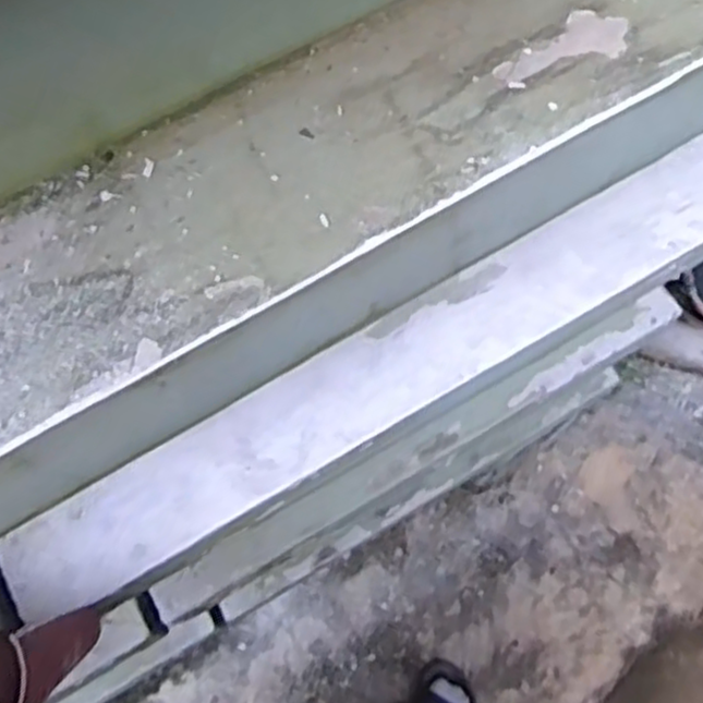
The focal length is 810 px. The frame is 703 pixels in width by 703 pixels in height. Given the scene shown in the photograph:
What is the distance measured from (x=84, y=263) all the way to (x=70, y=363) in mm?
36

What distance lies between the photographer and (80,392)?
0.272 m

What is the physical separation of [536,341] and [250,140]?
0.325 meters

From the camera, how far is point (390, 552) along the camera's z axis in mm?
1565

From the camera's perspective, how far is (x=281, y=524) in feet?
2.624

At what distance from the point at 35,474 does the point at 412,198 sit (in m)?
0.165

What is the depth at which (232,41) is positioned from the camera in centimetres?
28.0

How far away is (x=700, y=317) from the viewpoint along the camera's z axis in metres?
1.568

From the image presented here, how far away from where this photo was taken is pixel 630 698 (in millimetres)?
1486

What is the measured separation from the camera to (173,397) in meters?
0.302

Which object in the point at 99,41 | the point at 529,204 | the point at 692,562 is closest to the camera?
the point at 99,41

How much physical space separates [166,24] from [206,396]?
13.9 centimetres

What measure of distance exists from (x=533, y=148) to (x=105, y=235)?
0.513 feet

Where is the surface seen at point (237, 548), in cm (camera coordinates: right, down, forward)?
(-10.9, 18.6, 80.4)

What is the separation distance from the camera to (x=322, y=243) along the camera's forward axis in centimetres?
28.0

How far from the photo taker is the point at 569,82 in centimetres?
28.9

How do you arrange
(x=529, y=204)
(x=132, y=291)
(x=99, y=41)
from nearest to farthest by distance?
(x=99, y=41) → (x=132, y=291) → (x=529, y=204)

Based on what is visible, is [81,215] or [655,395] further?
[655,395]

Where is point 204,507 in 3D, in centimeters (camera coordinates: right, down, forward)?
(-9.5, 9.9, 54.2)

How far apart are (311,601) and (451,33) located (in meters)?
1.367

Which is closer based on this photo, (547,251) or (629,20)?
(629,20)

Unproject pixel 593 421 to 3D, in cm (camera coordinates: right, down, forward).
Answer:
(47.5, 13.4, 158.9)

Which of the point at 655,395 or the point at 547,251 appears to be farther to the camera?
the point at 655,395
